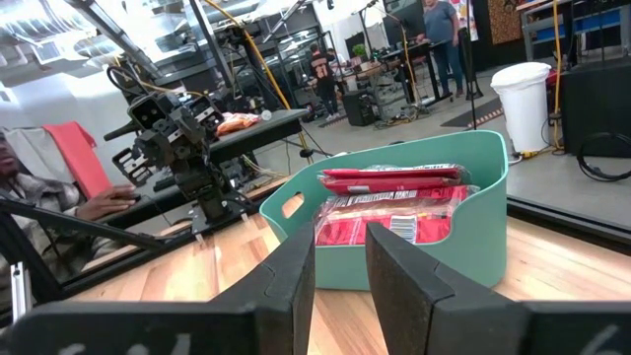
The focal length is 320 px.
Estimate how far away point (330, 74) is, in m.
4.898
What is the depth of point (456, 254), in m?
0.286
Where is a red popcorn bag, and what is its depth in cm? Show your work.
Pixel: (358, 185)
Opposite edges: (323, 185), (445, 186)
Span in pixels = √((445 − 323)² + (186 − 185)²) = 122 px
Real span ≈ 14.5 cm
Distance = focal length × real span / span in pixels = 320 × 14.5 / 122 = 38.0 cm
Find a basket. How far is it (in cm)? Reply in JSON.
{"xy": [471, 249], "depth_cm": 28.6}
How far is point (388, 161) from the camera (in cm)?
46.1
